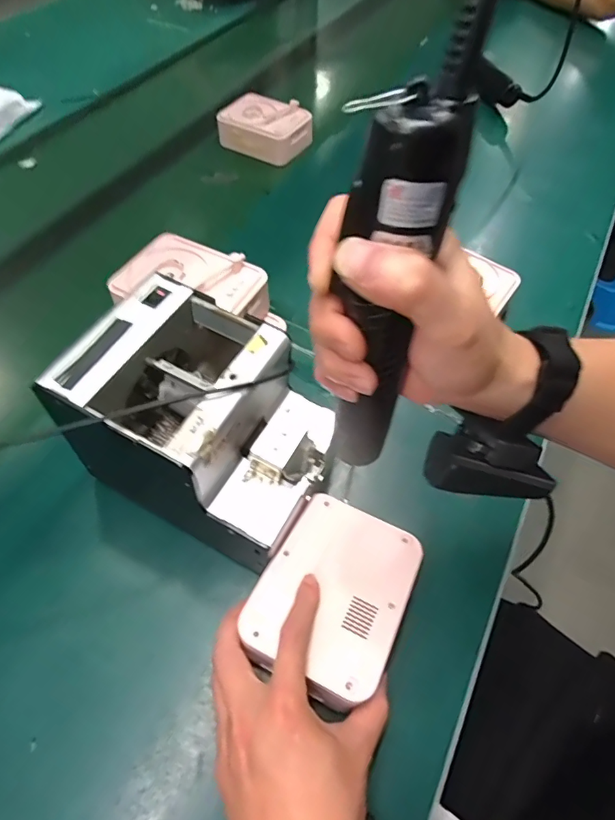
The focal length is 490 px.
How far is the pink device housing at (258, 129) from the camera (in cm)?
76.1
